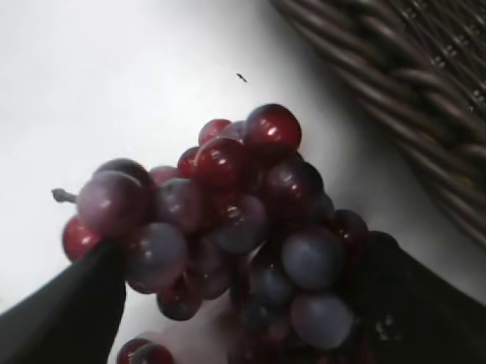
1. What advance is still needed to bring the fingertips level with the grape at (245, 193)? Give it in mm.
15 millimeters
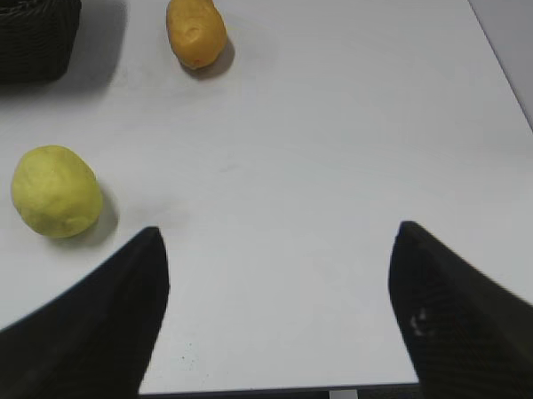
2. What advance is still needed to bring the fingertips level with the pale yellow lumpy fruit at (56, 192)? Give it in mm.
188 millimeters
